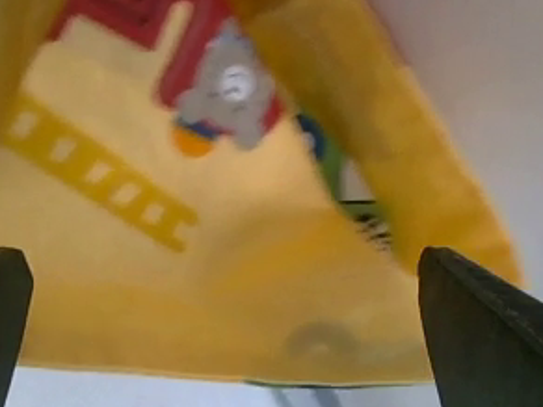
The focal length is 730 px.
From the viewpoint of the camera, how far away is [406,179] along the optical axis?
222mm

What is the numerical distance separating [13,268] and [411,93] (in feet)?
0.381

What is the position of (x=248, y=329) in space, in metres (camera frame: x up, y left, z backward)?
(-0.035, 0.007, -0.206)

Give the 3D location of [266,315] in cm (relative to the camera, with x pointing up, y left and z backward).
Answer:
(-3.2, 0.1, -20.8)

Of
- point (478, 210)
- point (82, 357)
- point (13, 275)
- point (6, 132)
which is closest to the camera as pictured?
point (13, 275)

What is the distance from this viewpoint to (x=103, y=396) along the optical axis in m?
0.255

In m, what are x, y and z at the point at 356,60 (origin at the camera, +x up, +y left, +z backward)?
(0.040, -0.024, -0.205)

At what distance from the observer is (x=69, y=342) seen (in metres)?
0.191

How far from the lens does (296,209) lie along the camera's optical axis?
0.217m

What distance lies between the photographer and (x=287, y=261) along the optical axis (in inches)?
8.49

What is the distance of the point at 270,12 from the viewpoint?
209mm

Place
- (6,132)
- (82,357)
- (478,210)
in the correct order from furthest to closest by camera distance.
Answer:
(478,210) > (82,357) > (6,132)

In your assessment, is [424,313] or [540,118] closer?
[424,313]

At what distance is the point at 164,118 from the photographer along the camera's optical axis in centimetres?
18.5

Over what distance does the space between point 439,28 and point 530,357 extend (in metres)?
0.138

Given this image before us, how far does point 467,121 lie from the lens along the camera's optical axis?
0.761 ft

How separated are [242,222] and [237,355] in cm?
3.7

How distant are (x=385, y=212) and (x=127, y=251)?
85 mm

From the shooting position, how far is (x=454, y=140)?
23.9cm

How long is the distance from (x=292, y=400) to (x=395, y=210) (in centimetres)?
17.2

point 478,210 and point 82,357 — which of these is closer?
point 82,357

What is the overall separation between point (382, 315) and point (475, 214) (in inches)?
1.59
